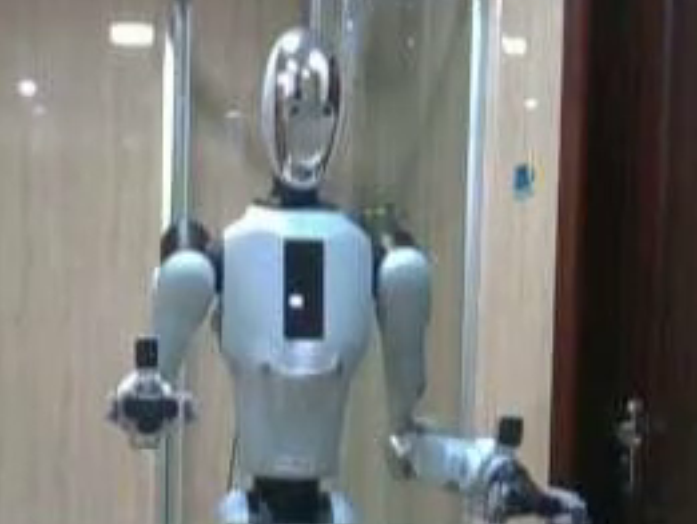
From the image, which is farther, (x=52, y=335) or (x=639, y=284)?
(x=52, y=335)

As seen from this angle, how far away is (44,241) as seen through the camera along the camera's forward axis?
3014 millimetres

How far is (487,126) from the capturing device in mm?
2627

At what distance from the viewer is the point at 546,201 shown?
2.526 meters

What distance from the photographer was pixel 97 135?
310.8 cm

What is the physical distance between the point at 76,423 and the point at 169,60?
3.307ft

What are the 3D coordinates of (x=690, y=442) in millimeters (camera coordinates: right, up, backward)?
(652, -271, -1841)

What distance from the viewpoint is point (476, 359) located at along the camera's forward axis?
255.2cm

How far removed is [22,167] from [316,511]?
189.9 cm

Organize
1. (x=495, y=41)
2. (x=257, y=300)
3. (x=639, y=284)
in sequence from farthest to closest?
(x=495, y=41) → (x=639, y=284) → (x=257, y=300)

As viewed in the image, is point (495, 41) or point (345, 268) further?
point (495, 41)

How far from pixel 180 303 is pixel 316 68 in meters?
0.408

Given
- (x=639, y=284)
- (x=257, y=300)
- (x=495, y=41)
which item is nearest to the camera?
(x=257, y=300)

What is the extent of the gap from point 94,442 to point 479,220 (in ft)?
4.473

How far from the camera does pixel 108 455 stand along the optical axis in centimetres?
284.5

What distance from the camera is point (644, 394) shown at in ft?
6.521

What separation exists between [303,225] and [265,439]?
12.06 inches

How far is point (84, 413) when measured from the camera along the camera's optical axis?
2964mm

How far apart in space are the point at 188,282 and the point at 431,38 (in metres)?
1.326

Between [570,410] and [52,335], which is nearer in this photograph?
[570,410]

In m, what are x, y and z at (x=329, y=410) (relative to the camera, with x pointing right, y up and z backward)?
(-0.038, -0.205, -1.624)

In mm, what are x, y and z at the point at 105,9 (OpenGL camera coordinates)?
(-887, 691, -3159)

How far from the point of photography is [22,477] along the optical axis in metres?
2.873
